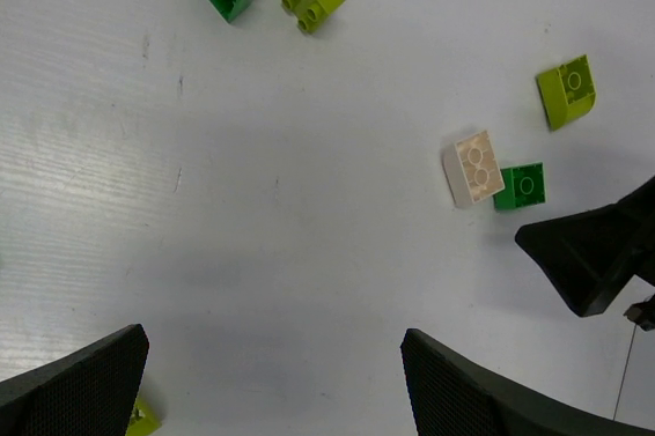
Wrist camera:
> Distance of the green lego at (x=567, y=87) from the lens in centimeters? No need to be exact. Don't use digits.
Thirty-five centimetres.
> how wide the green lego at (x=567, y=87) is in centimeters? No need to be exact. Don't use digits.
Four centimetres.
